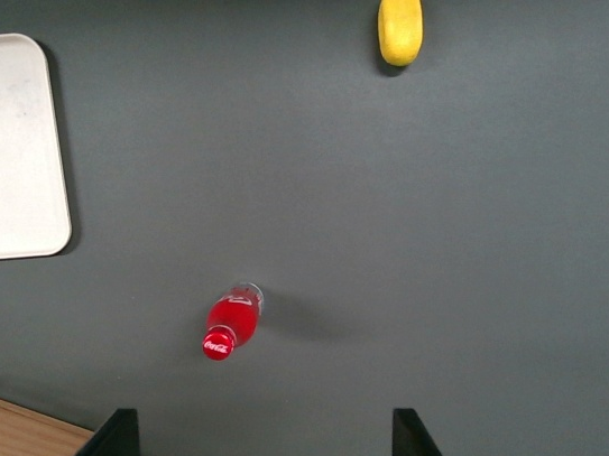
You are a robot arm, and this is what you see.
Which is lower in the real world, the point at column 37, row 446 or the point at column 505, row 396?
point at column 505, row 396
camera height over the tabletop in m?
0.563
